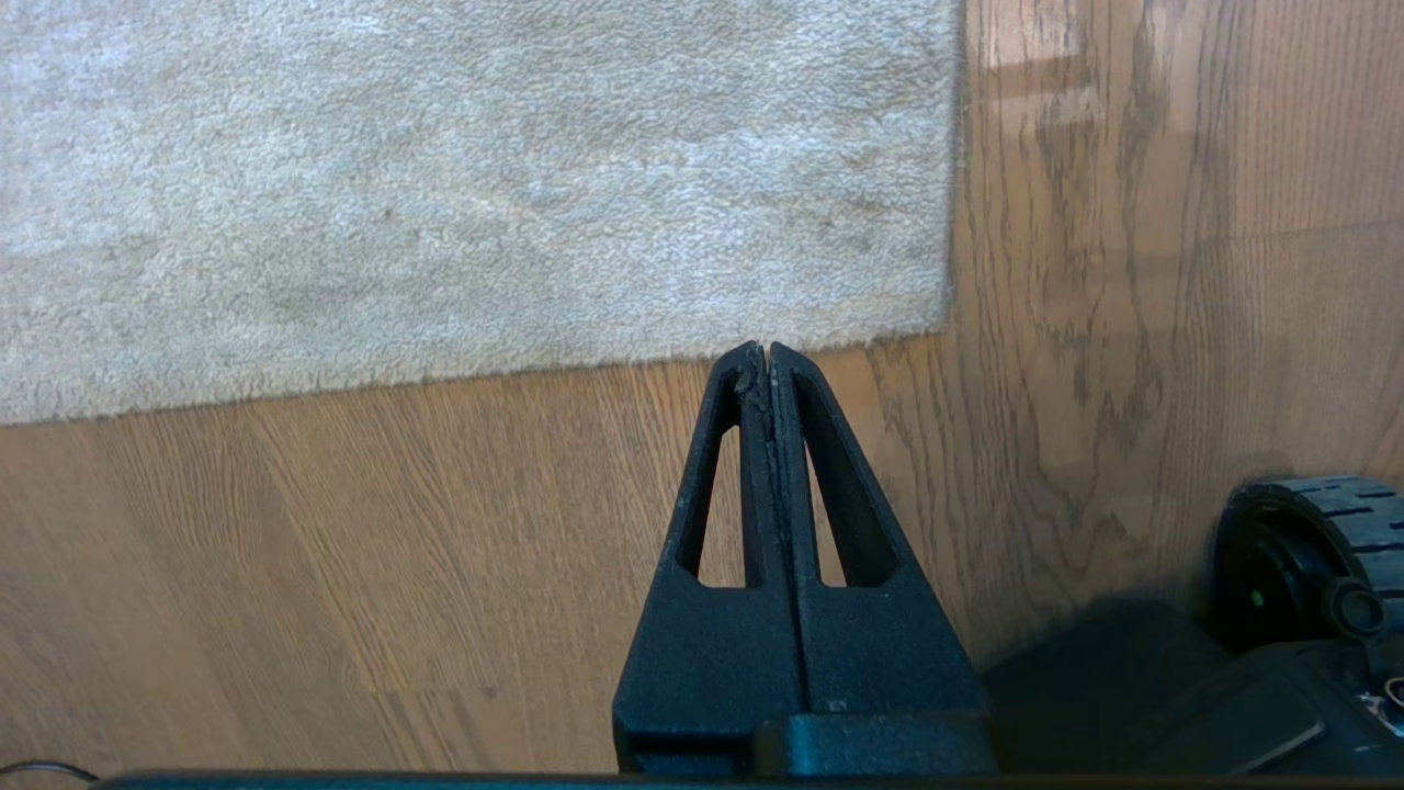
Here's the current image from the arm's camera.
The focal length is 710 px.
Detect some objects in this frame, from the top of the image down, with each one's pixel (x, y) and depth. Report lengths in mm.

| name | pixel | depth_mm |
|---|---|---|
| beige rug | [202, 201] | 445 |
| black rubber wheel | [1283, 548] | 431 |

